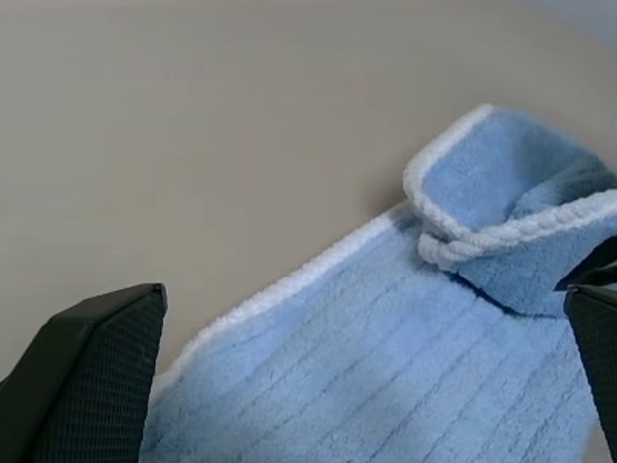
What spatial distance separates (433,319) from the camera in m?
0.225

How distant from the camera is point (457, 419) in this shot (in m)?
0.190

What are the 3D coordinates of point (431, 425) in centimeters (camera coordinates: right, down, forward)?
(3.8, 6.0, 18.4)

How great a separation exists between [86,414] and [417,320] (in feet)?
0.546

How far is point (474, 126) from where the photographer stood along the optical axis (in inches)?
11.90

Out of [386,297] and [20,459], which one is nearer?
[20,459]

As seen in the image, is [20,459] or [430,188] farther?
[430,188]

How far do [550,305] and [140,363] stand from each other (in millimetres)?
193

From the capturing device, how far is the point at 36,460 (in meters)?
0.058

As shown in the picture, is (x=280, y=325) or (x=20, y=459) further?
(x=280, y=325)

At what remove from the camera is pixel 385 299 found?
0.226 meters

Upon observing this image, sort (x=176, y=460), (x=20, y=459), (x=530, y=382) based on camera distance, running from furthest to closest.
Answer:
(x=530, y=382)
(x=176, y=460)
(x=20, y=459)

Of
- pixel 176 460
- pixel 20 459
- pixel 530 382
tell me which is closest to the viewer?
pixel 20 459

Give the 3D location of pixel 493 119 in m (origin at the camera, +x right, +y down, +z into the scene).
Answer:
(0.094, -0.057, 0.311)

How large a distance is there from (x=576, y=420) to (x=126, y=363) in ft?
0.572

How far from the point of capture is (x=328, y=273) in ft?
0.743

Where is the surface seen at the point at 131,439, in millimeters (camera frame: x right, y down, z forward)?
(-25, 29, 83)

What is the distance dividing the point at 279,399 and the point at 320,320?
4.0 centimetres

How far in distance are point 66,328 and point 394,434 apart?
0.415ft

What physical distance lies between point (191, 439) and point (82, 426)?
9.4 centimetres

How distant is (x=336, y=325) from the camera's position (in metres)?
0.208

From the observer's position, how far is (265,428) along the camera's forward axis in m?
0.164

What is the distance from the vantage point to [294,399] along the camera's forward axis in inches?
6.96
